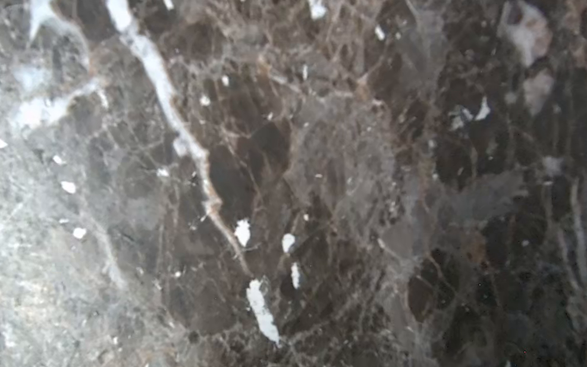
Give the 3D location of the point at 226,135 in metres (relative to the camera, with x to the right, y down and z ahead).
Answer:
(-0.019, -0.012, 0.112)

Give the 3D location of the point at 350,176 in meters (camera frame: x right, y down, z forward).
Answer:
(0.015, -0.001, 0.118)

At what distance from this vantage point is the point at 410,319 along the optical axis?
12.1 cm

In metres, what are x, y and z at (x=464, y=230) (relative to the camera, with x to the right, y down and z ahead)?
(0.049, 0.014, 0.124)

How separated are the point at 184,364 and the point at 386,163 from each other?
0.079 m

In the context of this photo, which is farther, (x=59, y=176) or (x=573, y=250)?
(x=573, y=250)

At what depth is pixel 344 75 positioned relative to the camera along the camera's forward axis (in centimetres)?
11.8

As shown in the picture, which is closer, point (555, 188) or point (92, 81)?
point (92, 81)

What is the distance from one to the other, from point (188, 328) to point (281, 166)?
5.1 cm

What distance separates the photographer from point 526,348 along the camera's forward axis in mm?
127

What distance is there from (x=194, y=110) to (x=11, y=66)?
5.0 cm

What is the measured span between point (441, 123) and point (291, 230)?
0.166 feet

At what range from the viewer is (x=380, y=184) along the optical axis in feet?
0.392

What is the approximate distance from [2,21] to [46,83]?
0.018 metres

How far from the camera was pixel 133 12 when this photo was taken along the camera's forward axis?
0.108m

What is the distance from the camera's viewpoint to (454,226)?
12.3cm

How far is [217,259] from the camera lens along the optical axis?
111 millimetres

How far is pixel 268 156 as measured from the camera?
4.49 inches

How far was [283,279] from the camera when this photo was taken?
114 mm

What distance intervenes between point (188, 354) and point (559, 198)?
0.381 feet
